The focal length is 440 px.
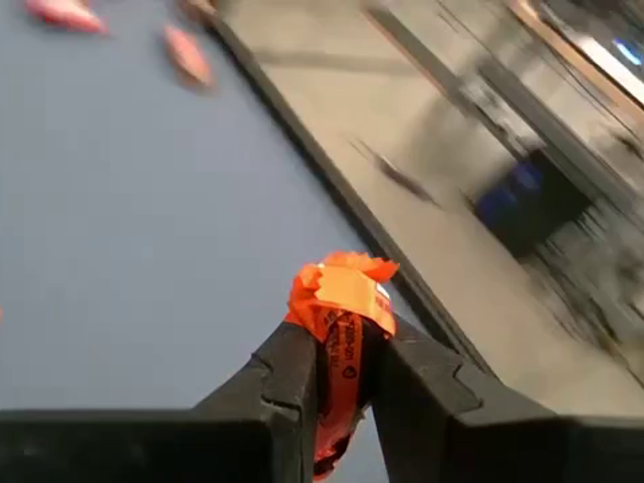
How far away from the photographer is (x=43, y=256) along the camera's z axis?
11.98 inches

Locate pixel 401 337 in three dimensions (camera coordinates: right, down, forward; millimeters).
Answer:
(15, 19, 85)

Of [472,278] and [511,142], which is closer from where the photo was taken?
[472,278]

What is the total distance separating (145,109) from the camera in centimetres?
44.5

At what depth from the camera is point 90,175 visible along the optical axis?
36.4 centimetres

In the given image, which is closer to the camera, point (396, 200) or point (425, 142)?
point (396, 200)

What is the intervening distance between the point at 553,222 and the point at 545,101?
0.709 meters

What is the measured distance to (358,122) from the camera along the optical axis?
7.867ft

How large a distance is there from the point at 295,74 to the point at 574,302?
1.966 m

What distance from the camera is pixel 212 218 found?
0.404m

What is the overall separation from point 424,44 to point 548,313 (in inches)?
101.70

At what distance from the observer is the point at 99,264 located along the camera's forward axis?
323 mm

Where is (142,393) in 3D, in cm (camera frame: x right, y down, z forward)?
(-12.0, 10.2, 28.5)

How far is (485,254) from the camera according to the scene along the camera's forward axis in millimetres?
2252

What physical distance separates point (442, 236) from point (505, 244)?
50.5 cm

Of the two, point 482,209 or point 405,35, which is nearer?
point 482,209

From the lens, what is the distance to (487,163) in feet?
8.708
